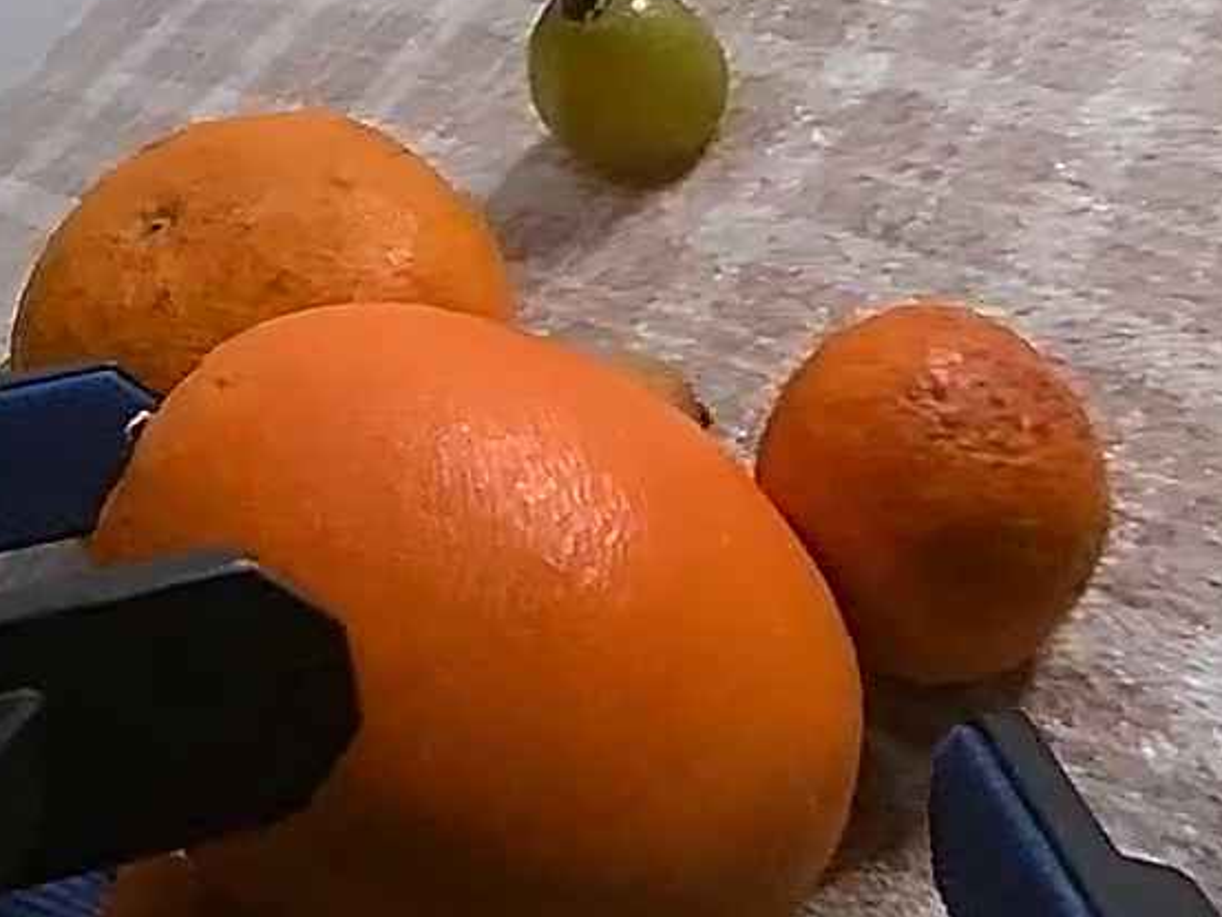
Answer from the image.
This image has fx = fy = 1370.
> 0.8 in: is the green fruit near (622, 56) wider than that? True or false?
True.
> What distance separates the orange near (586, 794) from the camera? (Unit: inches)
3.9 in.
